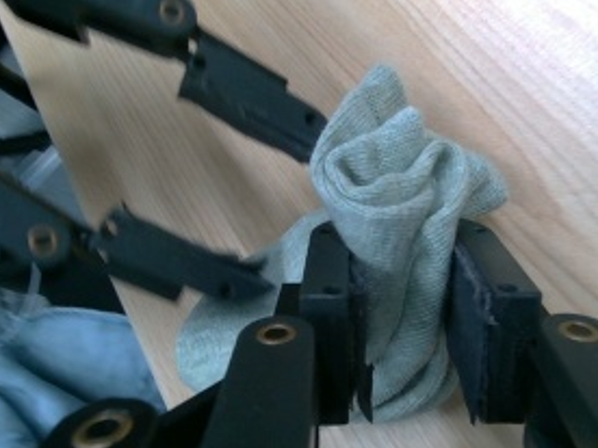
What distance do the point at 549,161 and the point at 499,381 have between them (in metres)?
0.068

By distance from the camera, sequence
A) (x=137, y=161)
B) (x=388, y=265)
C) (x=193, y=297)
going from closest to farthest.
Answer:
1. (x=388, y=265)
2. (x=193, y=297)
3. (x=137, y=161)

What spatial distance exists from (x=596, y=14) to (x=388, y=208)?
0.091 meters

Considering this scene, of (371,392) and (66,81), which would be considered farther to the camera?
(66,81)

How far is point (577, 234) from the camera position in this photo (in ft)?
0.340

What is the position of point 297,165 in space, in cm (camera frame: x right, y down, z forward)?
(0.0, -1.8, 14.9)

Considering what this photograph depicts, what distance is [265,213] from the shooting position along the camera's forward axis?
15.1 centimetres

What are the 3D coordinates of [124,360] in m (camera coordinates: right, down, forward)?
(-0.100, 0.080, 0.288)

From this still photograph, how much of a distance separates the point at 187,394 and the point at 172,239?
5.9 cm

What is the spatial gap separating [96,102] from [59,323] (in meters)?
0.158

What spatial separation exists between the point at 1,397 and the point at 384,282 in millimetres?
274

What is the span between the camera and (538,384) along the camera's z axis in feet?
0.214

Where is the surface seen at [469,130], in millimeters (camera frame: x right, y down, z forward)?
(46, -25, 124)

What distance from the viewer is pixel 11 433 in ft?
0.820

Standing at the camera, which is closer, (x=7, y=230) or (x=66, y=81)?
(x=7, y=230)

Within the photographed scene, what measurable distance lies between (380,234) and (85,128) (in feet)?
0.561

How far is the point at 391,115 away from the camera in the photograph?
0.084 metres

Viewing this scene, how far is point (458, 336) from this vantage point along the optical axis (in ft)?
0.261

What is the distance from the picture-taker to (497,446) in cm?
10.1

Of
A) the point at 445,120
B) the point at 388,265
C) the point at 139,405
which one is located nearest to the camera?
the point at 139,405

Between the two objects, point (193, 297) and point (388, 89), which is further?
point (193, 297)

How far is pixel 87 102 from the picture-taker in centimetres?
21.3

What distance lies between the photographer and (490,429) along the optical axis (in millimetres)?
103
